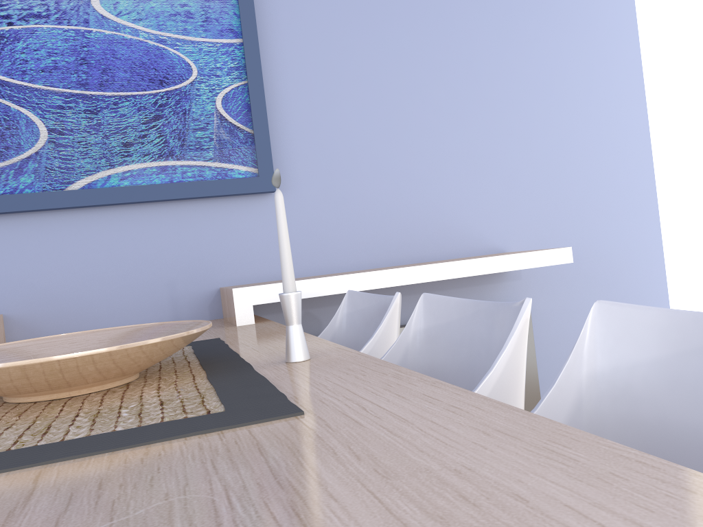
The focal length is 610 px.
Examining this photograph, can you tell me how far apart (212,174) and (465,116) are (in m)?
1.16

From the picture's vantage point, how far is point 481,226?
9.01 feet

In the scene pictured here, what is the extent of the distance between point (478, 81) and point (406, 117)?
0.40 meters

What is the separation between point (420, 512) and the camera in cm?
39

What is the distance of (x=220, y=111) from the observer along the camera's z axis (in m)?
2.35

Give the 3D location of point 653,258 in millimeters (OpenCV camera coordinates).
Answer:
(1502, -26, 3024)

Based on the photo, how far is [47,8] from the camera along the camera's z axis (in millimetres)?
2181

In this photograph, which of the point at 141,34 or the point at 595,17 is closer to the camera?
the point at 141,34

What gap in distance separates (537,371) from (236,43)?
6.35ft

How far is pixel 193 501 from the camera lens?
462 millimetres

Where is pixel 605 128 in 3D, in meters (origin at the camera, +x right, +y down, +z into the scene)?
(1.23, -0.66, 2.96)

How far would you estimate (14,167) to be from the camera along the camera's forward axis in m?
2.13

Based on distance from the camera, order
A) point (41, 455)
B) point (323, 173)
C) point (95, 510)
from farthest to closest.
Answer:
point (323, 173), point (41, 455), point (95, 510)

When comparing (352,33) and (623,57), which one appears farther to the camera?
(623,57)

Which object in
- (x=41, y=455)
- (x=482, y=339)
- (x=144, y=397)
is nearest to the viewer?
(x=41, y=455)

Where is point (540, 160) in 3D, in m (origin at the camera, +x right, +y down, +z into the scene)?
(0.88, -0.48, 2.85)

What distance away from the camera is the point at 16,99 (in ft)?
7.03

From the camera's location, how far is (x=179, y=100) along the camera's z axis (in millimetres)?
2306

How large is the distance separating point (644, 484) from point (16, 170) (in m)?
2.26

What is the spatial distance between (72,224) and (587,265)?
7.41 ft

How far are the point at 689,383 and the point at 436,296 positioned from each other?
0.68m

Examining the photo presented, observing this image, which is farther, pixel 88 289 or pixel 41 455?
pixel 88 289

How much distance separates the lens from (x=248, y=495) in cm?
46
